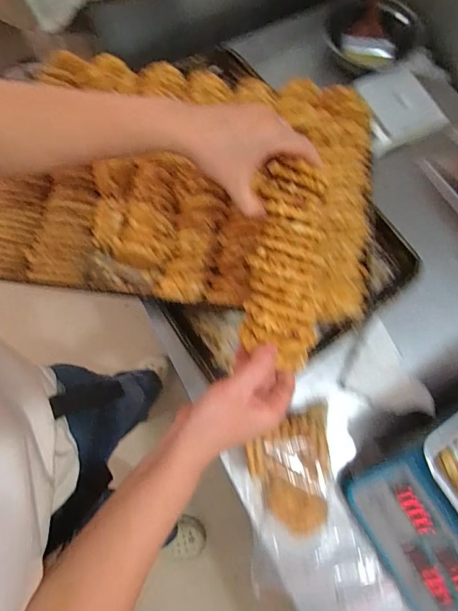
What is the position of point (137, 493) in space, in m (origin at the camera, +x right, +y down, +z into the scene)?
(-0.077, 0.156, 0.312)

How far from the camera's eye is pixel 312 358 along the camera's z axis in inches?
22.57

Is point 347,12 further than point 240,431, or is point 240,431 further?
point 347,12

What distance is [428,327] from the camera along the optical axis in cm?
67.2

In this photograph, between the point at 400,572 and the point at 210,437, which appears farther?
the point at 400,572

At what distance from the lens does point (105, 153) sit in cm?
35.0

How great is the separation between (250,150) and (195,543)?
3.952ft

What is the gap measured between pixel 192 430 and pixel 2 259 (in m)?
0.39

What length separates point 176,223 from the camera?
0.54 metres

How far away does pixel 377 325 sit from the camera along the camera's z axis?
1.894 ft

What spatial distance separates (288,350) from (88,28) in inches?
27.28

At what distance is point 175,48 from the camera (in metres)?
0.78

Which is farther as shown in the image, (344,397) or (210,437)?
(344,397)

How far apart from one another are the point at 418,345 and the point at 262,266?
469 mm

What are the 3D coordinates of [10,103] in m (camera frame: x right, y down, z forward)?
(-0.198, -0.184, 0.322)

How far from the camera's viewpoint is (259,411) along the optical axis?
1.084 feet

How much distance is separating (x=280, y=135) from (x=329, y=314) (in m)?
0.24

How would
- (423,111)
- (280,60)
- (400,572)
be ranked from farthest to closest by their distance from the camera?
(280,60) > (423,111) > (400,572)

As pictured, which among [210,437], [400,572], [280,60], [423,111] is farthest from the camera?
[280,60]

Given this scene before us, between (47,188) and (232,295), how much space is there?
0.33 m

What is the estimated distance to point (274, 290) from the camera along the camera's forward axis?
1.181 feet

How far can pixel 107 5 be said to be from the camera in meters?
0.60

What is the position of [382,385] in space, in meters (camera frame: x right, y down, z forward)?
(0.249, 0.128, 0.579)
